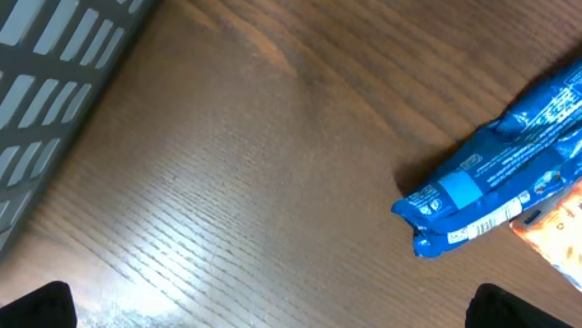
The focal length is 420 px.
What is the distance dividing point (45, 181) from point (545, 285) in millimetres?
347

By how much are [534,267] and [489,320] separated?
0.798ft

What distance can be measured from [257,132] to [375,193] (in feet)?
0.30

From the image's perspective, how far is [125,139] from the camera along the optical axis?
0.28 meters

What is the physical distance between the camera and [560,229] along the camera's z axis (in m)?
0.26

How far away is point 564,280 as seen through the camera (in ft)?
0.97

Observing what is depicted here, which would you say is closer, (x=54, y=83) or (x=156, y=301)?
(x=54, y=83)

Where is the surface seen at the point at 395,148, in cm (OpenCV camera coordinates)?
(7.0, -1.0, 28.6)

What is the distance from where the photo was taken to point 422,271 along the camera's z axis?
293 mm

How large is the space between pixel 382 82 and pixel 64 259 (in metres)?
0.26

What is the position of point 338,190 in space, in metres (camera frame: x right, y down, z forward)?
(0.032, 0.018, 0.287)

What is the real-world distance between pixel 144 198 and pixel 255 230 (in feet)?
0.27

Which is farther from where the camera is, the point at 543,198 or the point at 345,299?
the point at 345,299

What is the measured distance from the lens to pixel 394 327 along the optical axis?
29.6 cm

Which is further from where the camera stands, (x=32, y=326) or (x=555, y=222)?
(x=555, y=222)

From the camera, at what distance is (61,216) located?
284 millimetres

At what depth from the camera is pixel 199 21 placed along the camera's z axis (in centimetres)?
27.6

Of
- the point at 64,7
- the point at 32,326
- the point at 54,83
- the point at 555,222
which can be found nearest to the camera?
the point at 32,326

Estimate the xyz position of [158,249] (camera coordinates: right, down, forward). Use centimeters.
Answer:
(-9.4, 6.0, 28.8)

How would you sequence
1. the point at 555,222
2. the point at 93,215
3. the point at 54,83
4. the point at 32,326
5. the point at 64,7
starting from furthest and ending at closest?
the point at 93,215, the point at 555,222, the point at 54,83, the point at 64,7, the point at 32,326

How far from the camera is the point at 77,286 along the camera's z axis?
28.9 cm

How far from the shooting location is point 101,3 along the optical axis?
0.618ft

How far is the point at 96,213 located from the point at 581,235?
317 mm
